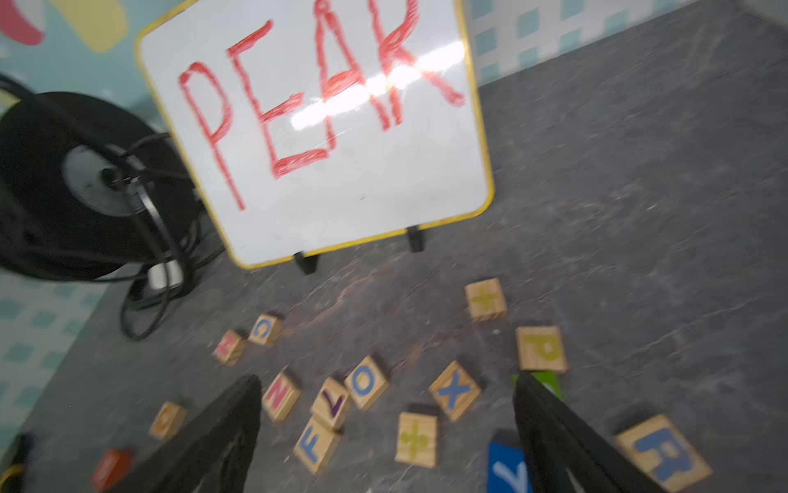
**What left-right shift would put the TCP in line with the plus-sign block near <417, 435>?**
Just about 22 millimetres right.

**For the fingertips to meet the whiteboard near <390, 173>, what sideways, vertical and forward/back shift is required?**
About 0 millimetres right, 13 millimetres up and 235 millimetres forward.

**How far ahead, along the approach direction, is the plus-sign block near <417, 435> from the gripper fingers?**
Looks like 66 millimetres.

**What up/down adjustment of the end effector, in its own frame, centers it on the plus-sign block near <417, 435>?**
That's 136 millimetres down, gripper frame.

